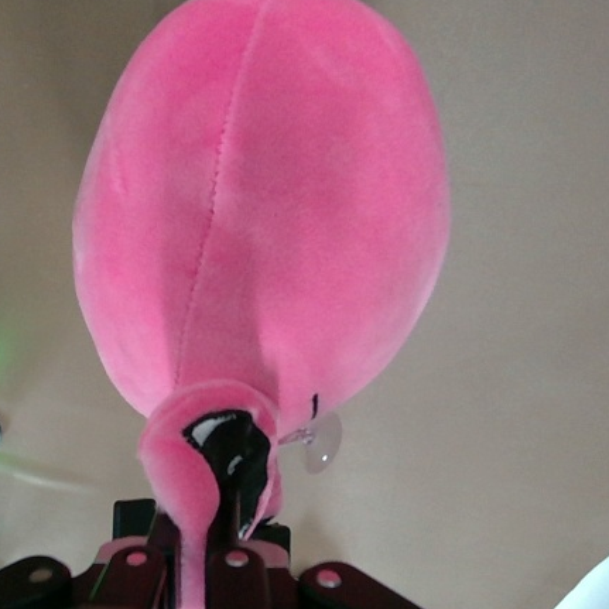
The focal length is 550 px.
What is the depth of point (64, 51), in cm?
46.5
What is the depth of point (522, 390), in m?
0.60
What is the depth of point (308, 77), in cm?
16.9
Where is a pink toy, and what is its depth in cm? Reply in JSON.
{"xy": [263, 222], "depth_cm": 16.3}
